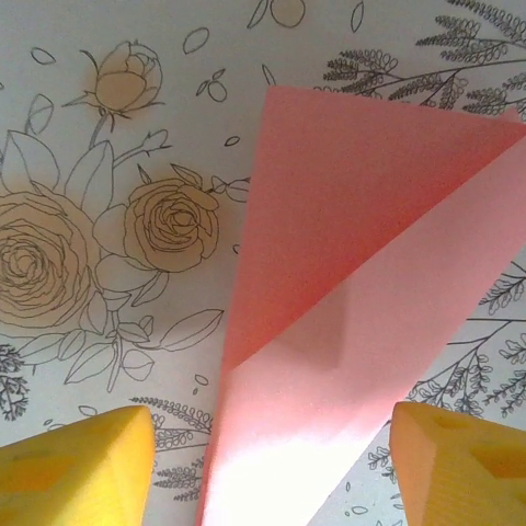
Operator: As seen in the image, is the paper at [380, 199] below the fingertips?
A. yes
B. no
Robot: B. no
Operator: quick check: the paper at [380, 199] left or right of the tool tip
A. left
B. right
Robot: B. right
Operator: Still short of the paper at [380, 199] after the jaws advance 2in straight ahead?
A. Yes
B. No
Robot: B. No
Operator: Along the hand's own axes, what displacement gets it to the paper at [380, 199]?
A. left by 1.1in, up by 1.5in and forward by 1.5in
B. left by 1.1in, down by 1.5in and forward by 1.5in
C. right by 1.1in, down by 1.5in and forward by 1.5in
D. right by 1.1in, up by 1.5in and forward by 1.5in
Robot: D. right by 1.1in, up by 1.5in and forward by 1.5in
